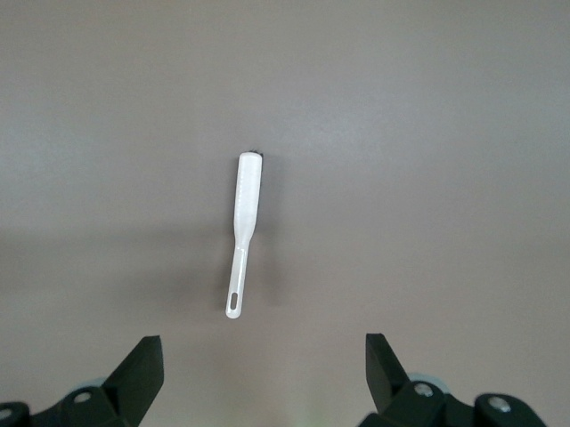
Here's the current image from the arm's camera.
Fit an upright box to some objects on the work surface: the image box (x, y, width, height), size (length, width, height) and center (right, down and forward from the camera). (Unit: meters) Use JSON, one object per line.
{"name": "white plastic brush", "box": [226, 152, 37, 166], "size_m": [0.270, 0.040, 0.073], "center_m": [-0.068, 0.031, 0.597]}

